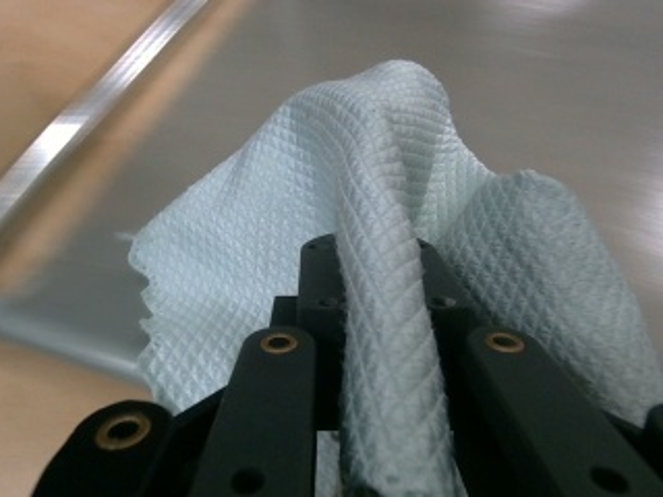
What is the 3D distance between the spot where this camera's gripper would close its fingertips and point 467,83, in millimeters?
103

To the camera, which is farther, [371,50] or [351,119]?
[371,50]

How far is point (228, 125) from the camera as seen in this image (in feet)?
0.571

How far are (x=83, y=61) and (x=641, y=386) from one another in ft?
0.801

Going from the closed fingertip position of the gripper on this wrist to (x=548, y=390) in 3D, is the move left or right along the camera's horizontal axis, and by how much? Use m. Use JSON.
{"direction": "right", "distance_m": 0.021}

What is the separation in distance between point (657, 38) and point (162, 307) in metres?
0.205

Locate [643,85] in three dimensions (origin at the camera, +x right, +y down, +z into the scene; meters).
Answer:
(0.112, -0.058, 0.161)

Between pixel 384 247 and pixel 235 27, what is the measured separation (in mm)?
177

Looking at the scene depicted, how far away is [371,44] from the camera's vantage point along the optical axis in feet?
0.634

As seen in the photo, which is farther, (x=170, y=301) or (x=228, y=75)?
(x=228, y=75)

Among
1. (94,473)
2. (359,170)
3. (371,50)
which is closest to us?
(94,473)

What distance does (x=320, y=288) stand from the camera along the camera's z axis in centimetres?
8.2

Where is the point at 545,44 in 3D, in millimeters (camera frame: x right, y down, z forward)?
(86, -82, 180)

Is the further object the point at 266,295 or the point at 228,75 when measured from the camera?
the point at 228,75

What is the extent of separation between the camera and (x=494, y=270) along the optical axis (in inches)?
3.85

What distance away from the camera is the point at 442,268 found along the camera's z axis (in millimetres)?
91

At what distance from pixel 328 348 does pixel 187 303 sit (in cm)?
5.2

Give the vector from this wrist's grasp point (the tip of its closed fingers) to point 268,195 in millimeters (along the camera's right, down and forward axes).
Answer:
(-24, -22, 2)

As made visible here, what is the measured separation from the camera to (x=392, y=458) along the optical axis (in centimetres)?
5.9

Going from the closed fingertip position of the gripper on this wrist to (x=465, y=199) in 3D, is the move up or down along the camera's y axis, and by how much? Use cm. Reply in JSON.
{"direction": "up", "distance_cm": 2.1}

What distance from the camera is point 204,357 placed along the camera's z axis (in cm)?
10.3

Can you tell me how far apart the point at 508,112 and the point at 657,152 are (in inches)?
1.89

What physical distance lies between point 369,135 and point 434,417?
57mm

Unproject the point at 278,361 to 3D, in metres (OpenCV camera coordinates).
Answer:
(-0.008, 0.017, 0.068)

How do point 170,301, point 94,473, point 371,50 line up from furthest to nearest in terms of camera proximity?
point 371,50 > point 170,301 > point 94,473

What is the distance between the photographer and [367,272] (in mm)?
77

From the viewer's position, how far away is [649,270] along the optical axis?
122 millimetres
